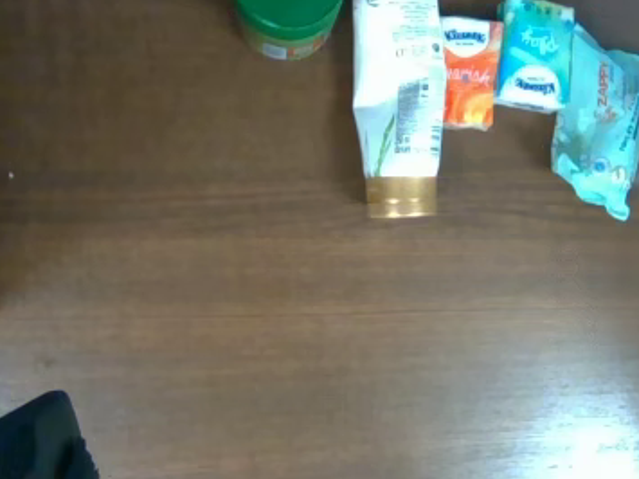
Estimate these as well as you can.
Query: How far does the arm still need to advance before the fingertips are even with the packet at <600, 123>?
Result: 327 mm
Query: Please say if the packet at <600, 123> is on the left or right of the tool.
Result: Right
